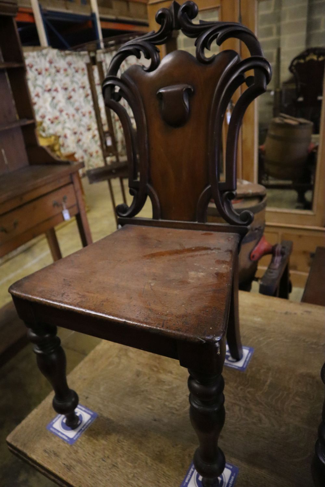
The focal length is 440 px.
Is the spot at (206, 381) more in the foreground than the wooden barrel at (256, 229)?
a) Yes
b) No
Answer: a) Yes
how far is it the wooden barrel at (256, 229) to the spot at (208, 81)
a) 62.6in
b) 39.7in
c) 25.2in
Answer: c) 25.2in
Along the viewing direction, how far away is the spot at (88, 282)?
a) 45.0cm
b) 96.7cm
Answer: b) 96.7cm
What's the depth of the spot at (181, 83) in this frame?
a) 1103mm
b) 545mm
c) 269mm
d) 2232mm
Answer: a) 1103mm
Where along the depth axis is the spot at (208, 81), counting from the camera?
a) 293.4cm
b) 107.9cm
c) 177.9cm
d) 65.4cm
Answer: b) 107.9cm
